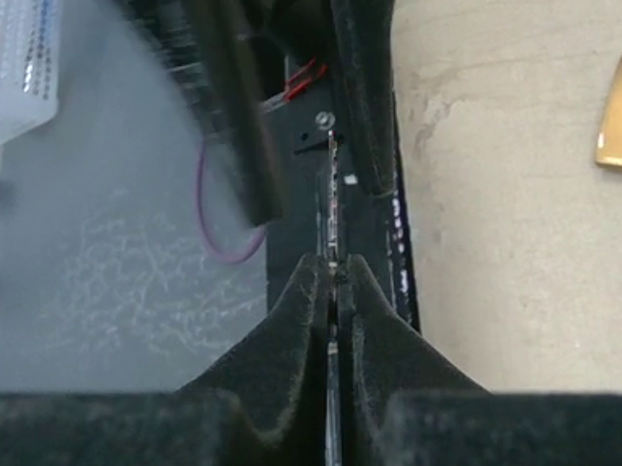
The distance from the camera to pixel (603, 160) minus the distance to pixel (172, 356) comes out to -17.6 cm.
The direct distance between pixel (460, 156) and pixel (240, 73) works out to 32.7 cm.
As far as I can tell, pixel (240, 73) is 13.3 cm from the camera.
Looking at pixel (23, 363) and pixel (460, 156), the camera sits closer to pixel (460, 156).
